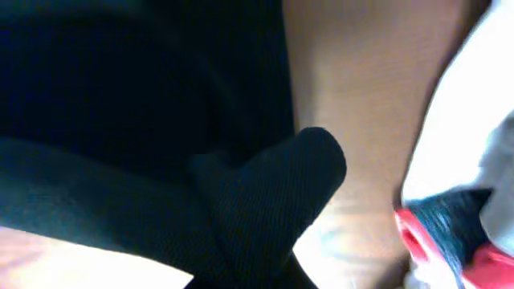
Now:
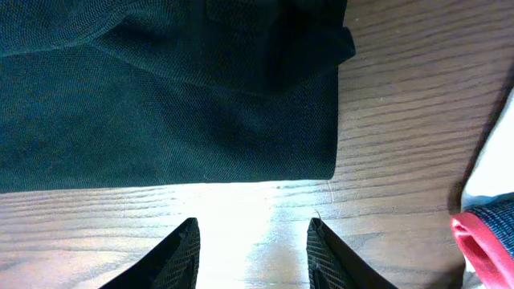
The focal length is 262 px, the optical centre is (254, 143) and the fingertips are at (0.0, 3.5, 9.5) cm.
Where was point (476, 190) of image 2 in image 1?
[410, 193]
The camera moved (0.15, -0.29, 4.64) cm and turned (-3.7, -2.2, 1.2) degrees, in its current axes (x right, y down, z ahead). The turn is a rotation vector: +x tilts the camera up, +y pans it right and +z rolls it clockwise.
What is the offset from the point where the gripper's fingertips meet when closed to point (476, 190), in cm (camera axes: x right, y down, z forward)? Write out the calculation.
In image 1: (410, 193)
Lens distortion: small
With the camera's turn undone = (410, 193) rotated by (3.7, 2.2, -1.2) degrees = (423, 173)
Parallax in x = 423 - 476 = -53 px
Pixels from centre = 423 - 254 = 169 px
Depth = (focal length × move right - pixels from centre × move ahead) / parallax = (262 × 0.15 - 169 × 4.64) / (-53) = (39.3 - 784.16) / (-53) = -744.86 / (-53) = 14.1 cm
Right of the camera ≈ 12.1 cm
Down from the camera ≈ 2.6 cm
From the fingertips = (right, down, depth) - fingertips = (12.1, 2.6, 14.1) - (0.0, 3.5, 9.5) = (12.1, -0.9, 4.6) cm
Would closing now pinch that exact spot? no
